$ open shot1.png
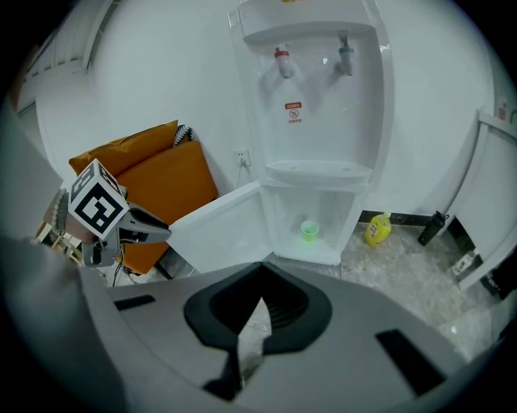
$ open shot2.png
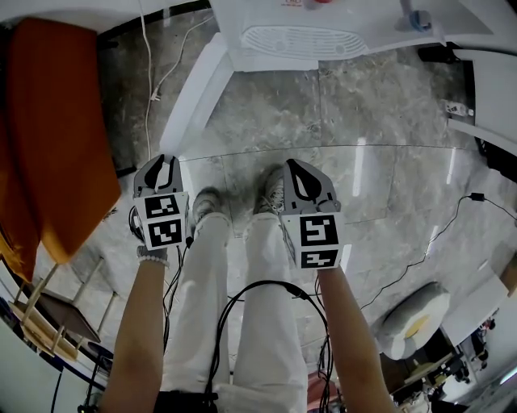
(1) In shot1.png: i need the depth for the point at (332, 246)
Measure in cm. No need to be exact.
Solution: Depth: 47 centimeters.
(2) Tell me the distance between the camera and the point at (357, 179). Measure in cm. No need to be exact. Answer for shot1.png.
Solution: About 22 centimeters from the camera.
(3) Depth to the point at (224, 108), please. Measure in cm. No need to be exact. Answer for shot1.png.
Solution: Estimated at 47 centimeters.
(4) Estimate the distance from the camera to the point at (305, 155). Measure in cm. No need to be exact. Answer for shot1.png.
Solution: Roughly 27 centimeters from the viewpoint.
